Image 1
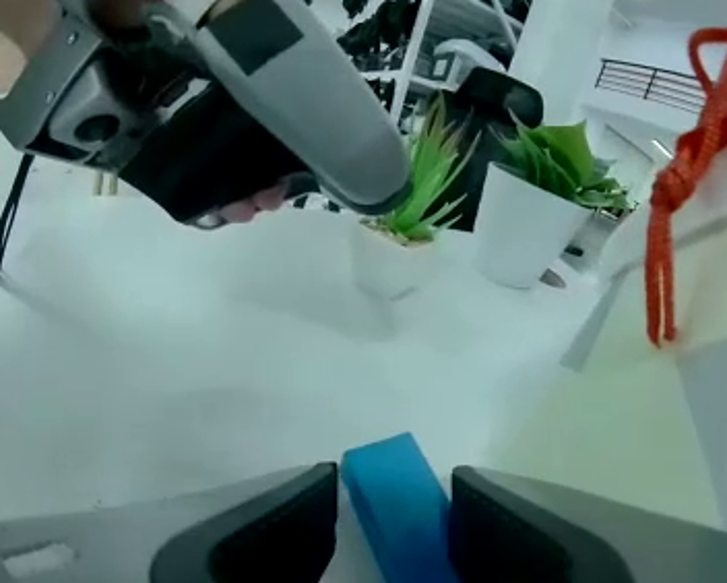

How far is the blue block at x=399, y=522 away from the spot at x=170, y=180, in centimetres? 15.7 cm
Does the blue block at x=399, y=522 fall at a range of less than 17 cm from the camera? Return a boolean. True
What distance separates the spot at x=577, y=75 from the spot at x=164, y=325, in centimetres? 166.6 cm
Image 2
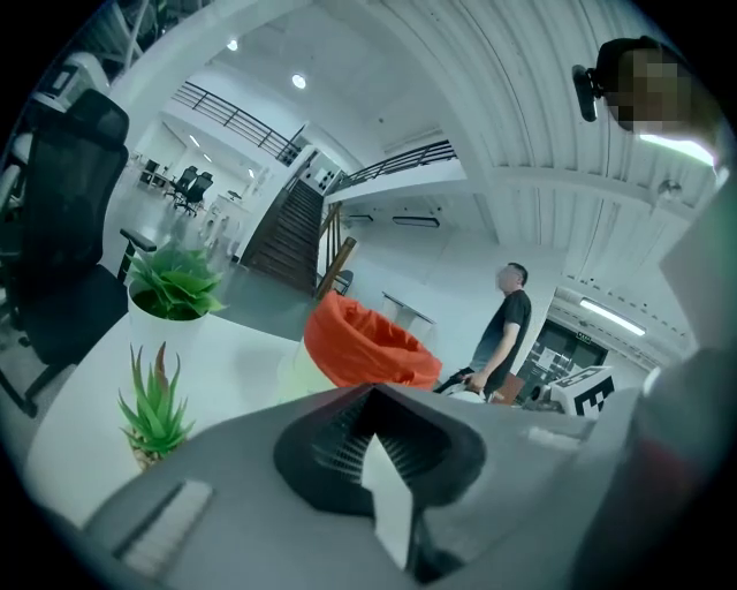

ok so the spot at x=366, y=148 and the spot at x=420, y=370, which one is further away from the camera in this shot The spot at x=366, y=148
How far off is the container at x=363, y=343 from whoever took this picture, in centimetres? 14.7 cm
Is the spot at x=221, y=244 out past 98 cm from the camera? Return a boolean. True
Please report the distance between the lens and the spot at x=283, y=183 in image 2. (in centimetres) 200.4 cm
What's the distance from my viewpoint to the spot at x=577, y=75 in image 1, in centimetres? 104.3 cm
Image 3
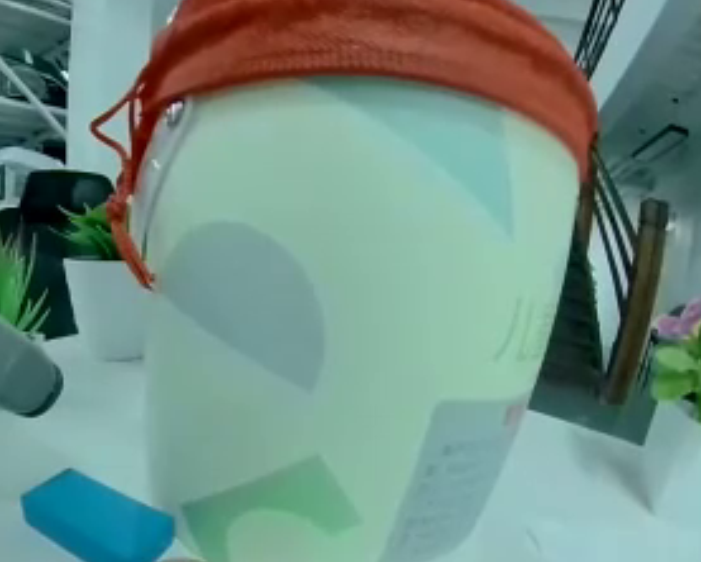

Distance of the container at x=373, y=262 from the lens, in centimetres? 9.9 cm
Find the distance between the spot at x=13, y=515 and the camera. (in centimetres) 9.6 cm
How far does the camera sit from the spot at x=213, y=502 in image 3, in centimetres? 10.7 cm
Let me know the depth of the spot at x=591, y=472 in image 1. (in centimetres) 5.4 cm
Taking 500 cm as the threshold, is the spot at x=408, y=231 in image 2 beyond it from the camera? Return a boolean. False
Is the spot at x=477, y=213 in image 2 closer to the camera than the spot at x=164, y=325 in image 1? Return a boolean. False
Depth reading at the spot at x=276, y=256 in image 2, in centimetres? 264.5 cm
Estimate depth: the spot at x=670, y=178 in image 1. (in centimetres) 4.3 cm
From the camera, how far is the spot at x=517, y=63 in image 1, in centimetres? 111.1 cm
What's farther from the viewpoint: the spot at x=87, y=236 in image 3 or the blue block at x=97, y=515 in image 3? The spot at x=87, y=236 in image 3
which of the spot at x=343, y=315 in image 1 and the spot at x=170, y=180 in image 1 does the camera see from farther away The spot at x=343, y=315 in image 1
